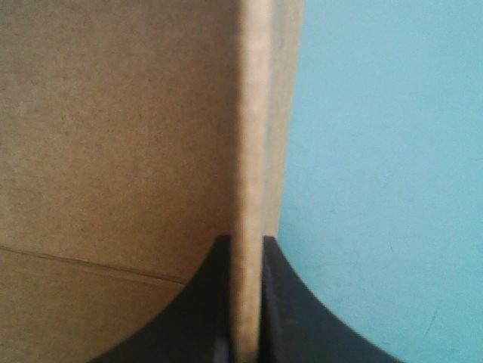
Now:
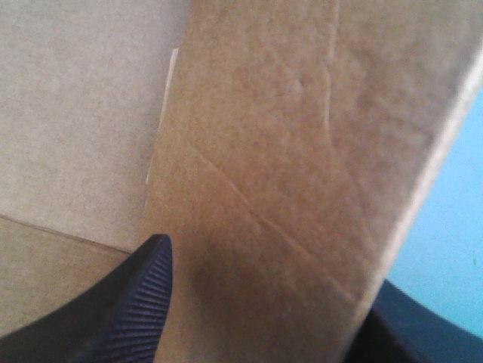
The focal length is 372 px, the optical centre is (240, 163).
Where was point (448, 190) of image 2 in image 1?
[372, 201]
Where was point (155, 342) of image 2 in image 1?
on the gripper
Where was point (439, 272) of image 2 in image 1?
[376, 262]
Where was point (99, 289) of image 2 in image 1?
on the gripper
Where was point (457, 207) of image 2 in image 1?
[380, 213]
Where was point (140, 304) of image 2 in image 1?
on the gripper
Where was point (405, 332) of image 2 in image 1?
on the gripper
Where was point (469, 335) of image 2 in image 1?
on the gripper
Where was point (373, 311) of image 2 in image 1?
on the gripper
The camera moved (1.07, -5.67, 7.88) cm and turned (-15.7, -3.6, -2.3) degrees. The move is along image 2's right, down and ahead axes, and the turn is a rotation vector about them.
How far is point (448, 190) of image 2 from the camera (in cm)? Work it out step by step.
Match in image 1: (372, 201)
Lens distortion: small
Corrected for the turn = (372, 201) rotated by (15.7, 3.6, 2.3) degrees = (401, 104)
Shift in y = 104 - 190 = -86 px
Pixels from centre = 104 - 163 = -59 px
Depth = (focal length · move down - pixels from centre · move ahead) / shift = (372 · (-5.67) - (-59) · 7.88) / (-86) = (-2109.24 - (-464.92)) / (-86) = -1644.32 / (-86) = 19.1 cm
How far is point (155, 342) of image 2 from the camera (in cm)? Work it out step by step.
Match in image 1: it moves with the camera, so can't triangulate
Depth ≈ 10.5 cm
